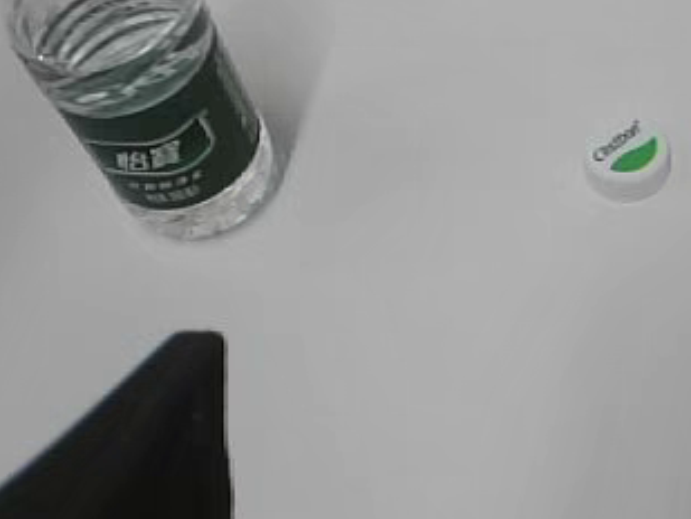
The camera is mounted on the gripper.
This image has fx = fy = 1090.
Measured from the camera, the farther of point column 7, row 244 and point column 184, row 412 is point column 7, row 244.
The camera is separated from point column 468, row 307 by 37.7 centimetres.
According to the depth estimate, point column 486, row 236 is 39.1 centimetres from the camera.
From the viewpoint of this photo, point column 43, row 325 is 41.1 centimetres away.
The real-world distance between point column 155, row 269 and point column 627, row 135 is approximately 17.8 centimetres.
